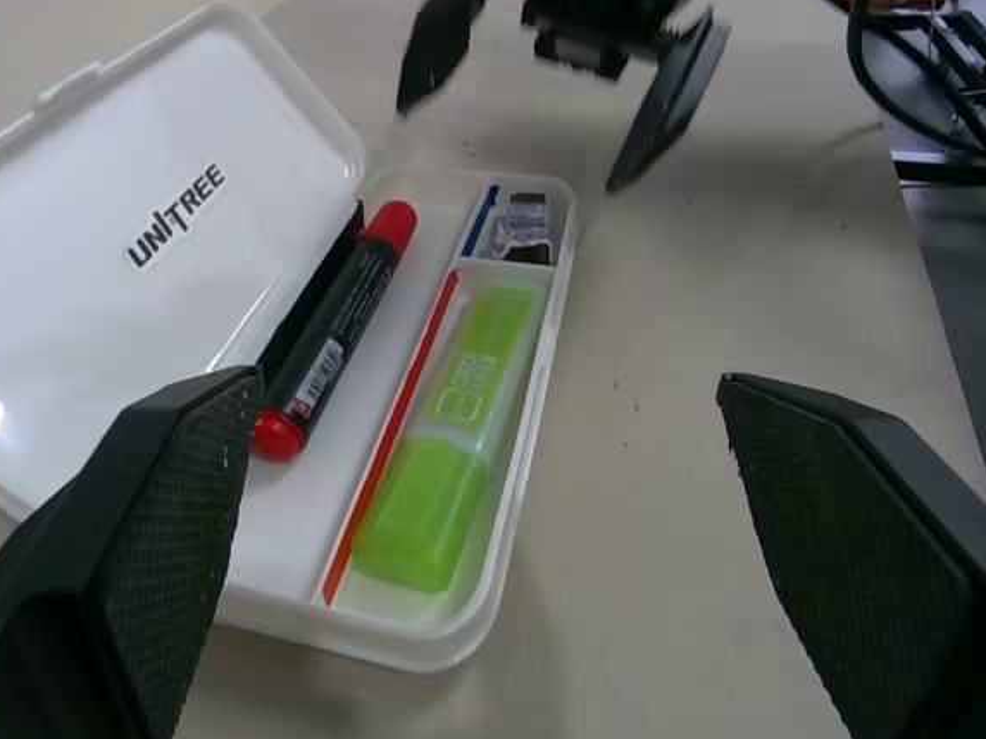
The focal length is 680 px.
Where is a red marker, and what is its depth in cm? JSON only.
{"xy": [338, 329], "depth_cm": 22.2}
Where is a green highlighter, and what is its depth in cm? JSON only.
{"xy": [452, 440], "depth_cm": 19.4}
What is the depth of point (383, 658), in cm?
15.6
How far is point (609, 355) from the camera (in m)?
0.23
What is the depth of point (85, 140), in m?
0.20
